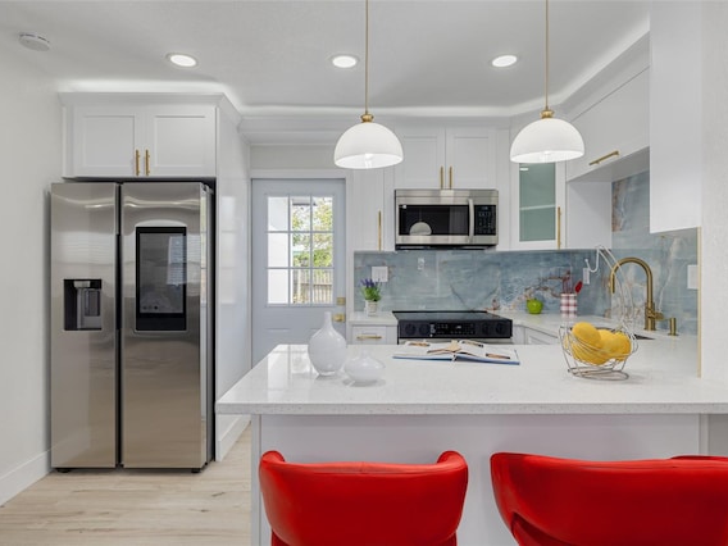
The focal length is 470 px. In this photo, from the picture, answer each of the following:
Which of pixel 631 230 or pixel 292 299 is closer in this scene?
pixel 631 230

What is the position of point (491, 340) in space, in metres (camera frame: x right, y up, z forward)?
(0.89, -0.47, 3.26)

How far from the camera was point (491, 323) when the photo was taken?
129 inches

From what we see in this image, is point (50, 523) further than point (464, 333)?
No

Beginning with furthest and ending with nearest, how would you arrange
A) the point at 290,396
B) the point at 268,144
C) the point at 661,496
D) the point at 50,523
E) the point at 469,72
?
the point at 268,144 → the point at 469,72 → the point at 50,523 → the point at 290,396 → the point at 661,496

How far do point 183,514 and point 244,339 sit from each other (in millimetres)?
1478

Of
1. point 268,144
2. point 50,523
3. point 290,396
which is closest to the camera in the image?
point 290,396

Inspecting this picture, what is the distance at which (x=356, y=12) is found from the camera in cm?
217

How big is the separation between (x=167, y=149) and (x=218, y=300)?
1028 millimetres

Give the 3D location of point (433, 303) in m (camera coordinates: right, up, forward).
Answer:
(0.58, -0.25, 3.91)

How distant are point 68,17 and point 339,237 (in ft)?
7.39

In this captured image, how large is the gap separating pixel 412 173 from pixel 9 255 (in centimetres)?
258

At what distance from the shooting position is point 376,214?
11.8 ft

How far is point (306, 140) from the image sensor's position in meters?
3.71

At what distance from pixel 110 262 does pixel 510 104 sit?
2.91 meters

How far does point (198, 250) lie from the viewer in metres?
2.87

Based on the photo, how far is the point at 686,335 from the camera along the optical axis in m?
2.56

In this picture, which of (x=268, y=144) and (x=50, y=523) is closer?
(x=50, y=523)

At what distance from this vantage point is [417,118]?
3.51 metres

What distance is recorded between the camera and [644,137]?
7.89ft

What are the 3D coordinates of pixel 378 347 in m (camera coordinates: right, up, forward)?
(0.07, -0.34, 2.10)

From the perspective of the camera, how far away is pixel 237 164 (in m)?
3.48

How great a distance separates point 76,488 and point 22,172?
181 cm
